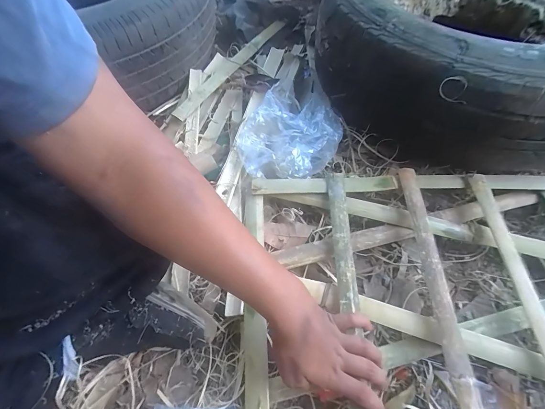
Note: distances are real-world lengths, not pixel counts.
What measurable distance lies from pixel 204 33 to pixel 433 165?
21.09 inches

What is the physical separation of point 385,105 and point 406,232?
217 mm

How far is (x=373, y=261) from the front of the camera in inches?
17.33

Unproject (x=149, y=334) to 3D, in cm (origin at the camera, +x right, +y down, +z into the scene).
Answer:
(-13.8, 14.4, 31.8)

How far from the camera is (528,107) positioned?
38.2cm

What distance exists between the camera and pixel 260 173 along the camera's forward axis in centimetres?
48.4

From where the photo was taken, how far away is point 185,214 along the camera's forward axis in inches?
9.36

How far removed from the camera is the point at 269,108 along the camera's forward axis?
1.669 feet

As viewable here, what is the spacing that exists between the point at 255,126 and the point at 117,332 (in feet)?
1.21

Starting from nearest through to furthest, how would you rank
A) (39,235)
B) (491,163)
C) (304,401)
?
(39,235), (304,401), (491,163)

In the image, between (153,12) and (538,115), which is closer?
(538,115)

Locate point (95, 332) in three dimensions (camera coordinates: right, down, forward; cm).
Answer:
(-20.3, 14.6, 32.7)

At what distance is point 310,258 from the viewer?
0.41 metres

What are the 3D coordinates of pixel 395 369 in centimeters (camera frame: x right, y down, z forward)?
(15.4, 20.7, 36.0)

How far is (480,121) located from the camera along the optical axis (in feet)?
1.37

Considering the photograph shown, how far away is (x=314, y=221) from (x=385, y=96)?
236mm

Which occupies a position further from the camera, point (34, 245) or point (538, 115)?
point (538, 115)

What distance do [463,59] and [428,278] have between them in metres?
0.30

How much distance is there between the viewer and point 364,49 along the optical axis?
18.11 inches

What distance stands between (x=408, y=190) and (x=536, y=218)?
0.791 feet

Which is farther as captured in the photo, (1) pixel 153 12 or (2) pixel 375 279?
(1) pixel 153 12

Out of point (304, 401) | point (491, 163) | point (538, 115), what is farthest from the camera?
point (491, 163)

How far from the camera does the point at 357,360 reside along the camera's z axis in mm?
322
